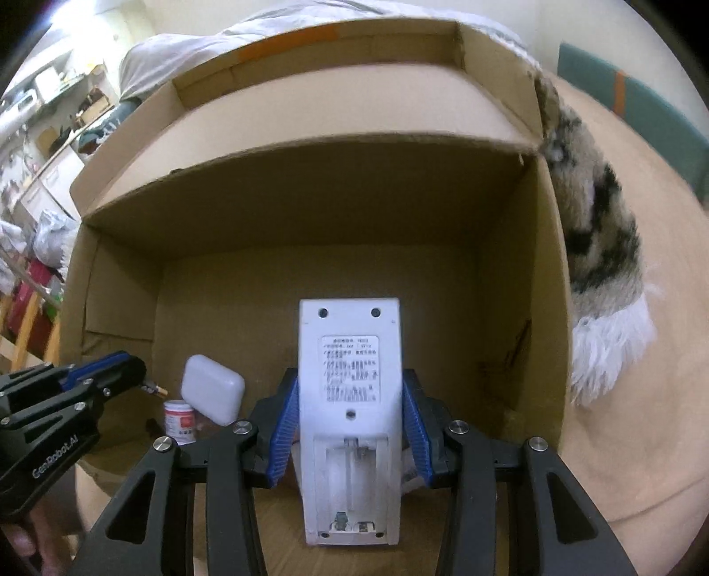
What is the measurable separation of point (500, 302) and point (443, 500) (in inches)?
5.09

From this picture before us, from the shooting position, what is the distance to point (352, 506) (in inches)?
3.82

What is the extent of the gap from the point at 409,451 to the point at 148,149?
28.0 cm

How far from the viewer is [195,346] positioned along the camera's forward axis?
0.195 meters

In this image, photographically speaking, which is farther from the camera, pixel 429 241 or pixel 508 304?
pixel 429 241

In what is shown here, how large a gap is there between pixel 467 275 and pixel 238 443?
0.526 feet

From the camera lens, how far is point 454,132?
0.256ft

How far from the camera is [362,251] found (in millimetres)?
183

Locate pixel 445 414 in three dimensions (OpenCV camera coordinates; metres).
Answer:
(0.031, 0.036, 0.082)

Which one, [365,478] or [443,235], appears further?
[443,235]

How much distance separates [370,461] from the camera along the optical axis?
4.16 inches

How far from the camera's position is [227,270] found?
20.0cm

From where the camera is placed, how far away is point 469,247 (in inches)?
6.68

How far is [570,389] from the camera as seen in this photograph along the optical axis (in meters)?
0.061

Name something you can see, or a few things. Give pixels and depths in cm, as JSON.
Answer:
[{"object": "open cardboard box", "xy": [310, 200], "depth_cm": 12.6}, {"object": "red label", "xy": [180, 423], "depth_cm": 16.3}, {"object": "white square case", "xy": [213, 395], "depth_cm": 16.6}, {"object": "white remote", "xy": [350, 355], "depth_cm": 10.4}]

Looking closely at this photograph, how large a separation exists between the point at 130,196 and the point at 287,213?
0.315ft

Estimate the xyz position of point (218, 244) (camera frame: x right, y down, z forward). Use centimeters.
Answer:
(-10.1, -4.7, 18.5)

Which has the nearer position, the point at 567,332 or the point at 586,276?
the point at 567,332
